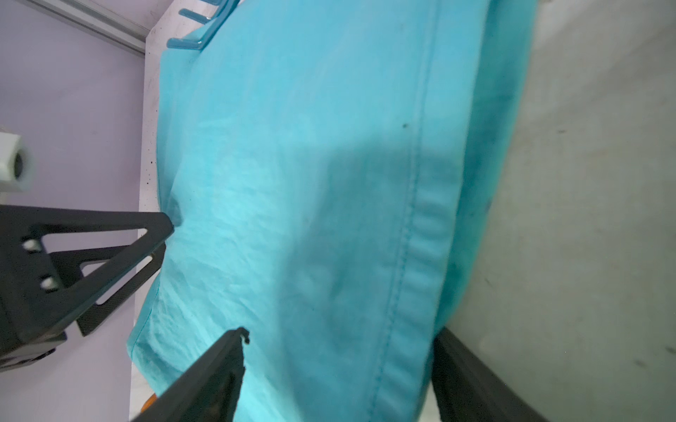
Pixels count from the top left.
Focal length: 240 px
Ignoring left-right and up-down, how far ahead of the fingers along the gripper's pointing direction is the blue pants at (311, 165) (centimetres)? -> 4.0 cm.
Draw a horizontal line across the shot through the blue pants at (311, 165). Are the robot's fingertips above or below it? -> Below.
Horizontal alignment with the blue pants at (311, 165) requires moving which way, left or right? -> Left.
